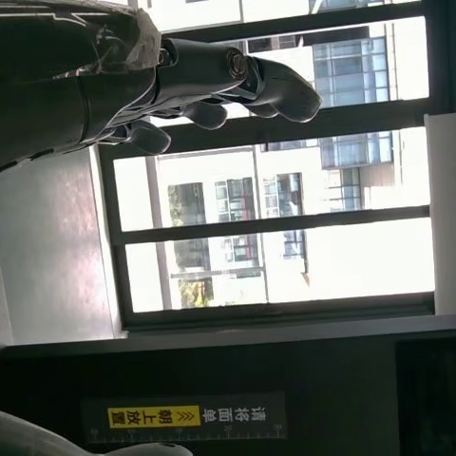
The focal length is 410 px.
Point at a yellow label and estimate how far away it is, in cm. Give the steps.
Position in the image: (181, 415)
Edge pixels: (108, 418), (200, 415)
Size in pixels = sqrt((200 - 108)^2 + (418 - 415)^2) = 92 px
Actual size ≈ 8.1 cm
Depth = focal length * actual size / size in pixels = 410 * 8.1 / 92 = 36.1 cm
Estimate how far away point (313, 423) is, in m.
0.336
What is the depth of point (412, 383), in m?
0.323
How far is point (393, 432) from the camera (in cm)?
32.9
